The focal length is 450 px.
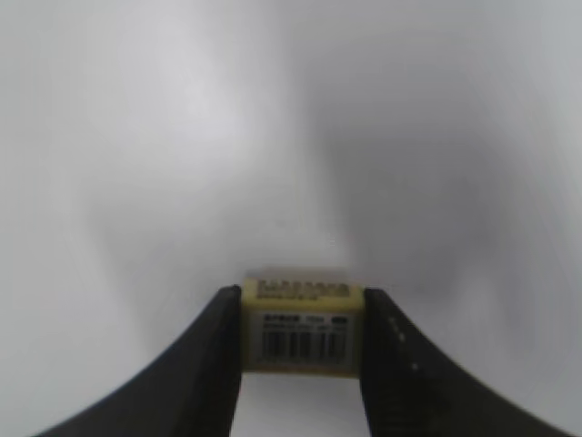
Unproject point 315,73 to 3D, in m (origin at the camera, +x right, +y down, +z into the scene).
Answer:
(0.006, -0.034, 0.119)

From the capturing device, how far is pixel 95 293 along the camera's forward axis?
13.9 centimetres

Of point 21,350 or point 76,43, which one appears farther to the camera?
point 21,350

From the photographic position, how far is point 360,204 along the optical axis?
0.427 ft

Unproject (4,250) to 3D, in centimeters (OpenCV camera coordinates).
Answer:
(-8.6, 1.5, 13.5)

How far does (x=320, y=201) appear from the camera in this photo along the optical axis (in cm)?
13.0

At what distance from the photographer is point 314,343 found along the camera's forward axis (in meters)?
0.11

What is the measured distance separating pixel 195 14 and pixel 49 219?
0.07m

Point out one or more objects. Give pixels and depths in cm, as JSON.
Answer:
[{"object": "yellow eraser", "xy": [303, 330], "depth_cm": 10.9}]

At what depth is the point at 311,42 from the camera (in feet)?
0.38

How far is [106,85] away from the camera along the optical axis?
12.1cm

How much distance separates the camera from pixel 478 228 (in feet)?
0.43

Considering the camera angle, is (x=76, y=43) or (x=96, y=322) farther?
(x=96, y=322)

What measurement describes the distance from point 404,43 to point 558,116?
4.7 cm

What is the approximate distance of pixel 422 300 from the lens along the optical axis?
0.455 ft

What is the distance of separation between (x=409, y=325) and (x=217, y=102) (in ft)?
0.24

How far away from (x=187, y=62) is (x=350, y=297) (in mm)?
74
